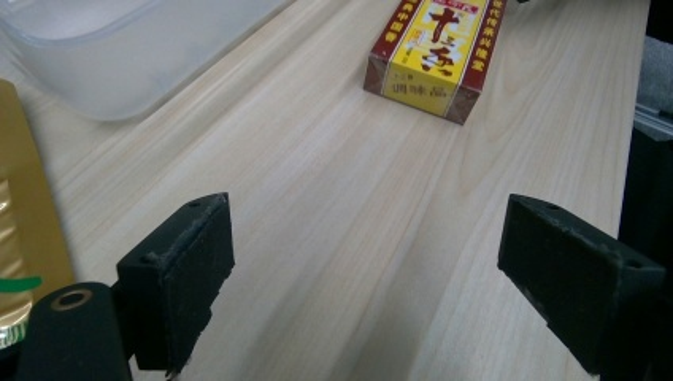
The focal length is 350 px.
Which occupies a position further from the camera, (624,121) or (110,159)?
(624,121)

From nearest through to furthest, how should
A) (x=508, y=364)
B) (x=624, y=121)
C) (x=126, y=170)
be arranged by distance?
1. (x=508, y=364)
2. (x=126, y=170)
3. (x=624, y=121)

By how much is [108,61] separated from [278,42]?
10.2cm

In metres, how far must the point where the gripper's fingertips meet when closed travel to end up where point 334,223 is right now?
0.038

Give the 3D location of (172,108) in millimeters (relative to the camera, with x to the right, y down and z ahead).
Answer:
(-84, -42, 176)

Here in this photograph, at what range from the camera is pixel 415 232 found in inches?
5.92

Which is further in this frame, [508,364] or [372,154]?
[372,154]

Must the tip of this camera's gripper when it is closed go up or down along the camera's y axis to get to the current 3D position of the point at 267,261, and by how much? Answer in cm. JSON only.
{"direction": "down", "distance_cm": 2.1}

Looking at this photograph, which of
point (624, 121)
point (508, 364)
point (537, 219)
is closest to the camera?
point (537, 219)

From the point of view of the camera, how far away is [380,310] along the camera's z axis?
132 mm

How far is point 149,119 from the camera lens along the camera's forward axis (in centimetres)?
17.1

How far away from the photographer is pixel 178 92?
18.2 cm

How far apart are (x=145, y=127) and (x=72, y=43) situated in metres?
0.053

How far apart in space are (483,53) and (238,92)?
0.431 feet

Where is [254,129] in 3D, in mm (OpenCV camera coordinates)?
(-41, -31, 173)

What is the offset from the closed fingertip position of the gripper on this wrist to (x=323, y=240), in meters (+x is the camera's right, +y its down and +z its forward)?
(-0.015, 0.013, 0.031)

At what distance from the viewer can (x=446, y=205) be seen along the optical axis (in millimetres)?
159

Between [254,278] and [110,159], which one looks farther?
[110,159]

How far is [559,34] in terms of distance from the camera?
239mm

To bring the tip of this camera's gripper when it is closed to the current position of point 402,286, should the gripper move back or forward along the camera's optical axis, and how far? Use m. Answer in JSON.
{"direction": "forward", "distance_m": 0.024}

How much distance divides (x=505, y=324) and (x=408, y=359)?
0.041 metres

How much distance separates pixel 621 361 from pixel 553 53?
0.224 m

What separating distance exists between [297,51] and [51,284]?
0.165 m

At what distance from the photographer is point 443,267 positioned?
143 mm

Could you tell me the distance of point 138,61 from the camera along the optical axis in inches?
5.67

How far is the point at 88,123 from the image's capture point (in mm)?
167

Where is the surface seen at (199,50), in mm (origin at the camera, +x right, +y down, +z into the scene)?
(-70, -72, 174)
